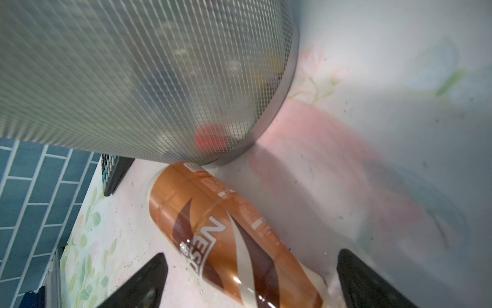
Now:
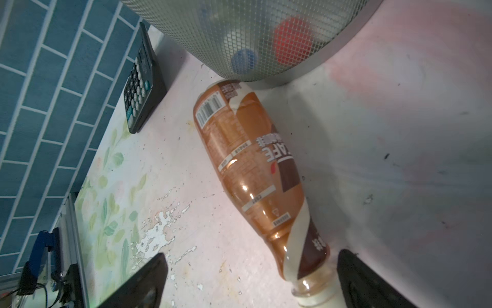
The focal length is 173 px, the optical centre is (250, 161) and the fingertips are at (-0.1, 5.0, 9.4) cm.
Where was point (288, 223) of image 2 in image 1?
out of view
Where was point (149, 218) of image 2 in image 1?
[116, 285]
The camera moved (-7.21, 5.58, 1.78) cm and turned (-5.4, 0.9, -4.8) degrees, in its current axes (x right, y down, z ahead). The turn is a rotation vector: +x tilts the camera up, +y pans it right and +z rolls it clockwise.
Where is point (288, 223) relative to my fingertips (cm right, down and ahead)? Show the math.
In image 1: out of view, so can't triangulate
Estimated depth ≈ 10.2 cm
Right of the camera ≈ 2.3 cm
Down from the camera ≈ 3.4 cm
Offset = (right, down, depth) − fingertips = (2.3, 3.4, 10.2) − (-0.1, 5.0, 9.4) = (2.4, -1.6, 0.8) cm
Between the fingers? maybe
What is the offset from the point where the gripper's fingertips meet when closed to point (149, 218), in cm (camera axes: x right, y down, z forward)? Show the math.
In image 1: (116, 285)
Lens distortion: small
Corrected for the turn = (116, 285) rotated by (5.4, -0.9, 4.8) degrees = (111, 252)
Parallax in x = 111 − 149 = -38 px
Pixels from centre = 111 − 250 = -139 px
Depth = (focal length × move right − pixels from centre × move ahead) ÷ parallax = (173 × (-7.21) − (-139) × 1.78) ÷ (-38) = (-1247.33 − (-247.42)) ÷ (-38) = -999.91 ÷ (-38) = 26.3 cm
Right of the camera ≈ -15.4 cm
Down from the camera ≈ 8.1 cm
Offset = (right, down, depth) − fingertips = (-15.4, 8.1, 26.3) − (-0.1, 5.0, 9.4) = (-15.3, 3.1, 16.9) cm
Between the fingers? no
